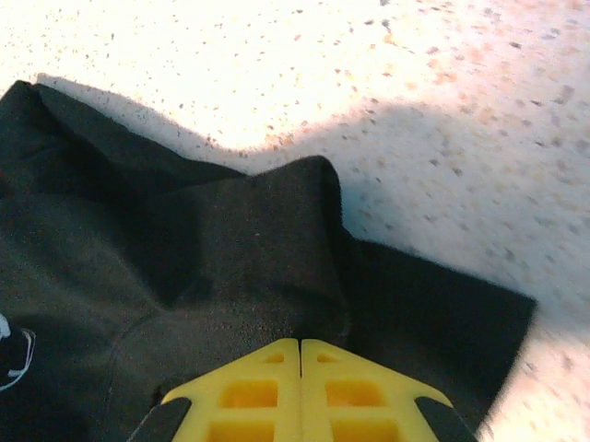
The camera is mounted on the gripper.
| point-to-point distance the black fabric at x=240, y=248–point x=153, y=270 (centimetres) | 4.4 |
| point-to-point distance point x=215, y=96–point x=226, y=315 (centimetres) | 10.9 |
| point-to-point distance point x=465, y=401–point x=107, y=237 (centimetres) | 15.5 |
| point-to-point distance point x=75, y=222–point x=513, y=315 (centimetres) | 18.4 |
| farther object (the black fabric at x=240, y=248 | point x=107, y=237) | point x=107, y=237 |
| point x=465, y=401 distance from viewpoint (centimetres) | 11.2 |
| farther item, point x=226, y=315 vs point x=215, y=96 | point x=215, y=96 |
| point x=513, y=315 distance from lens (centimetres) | 11.2 |
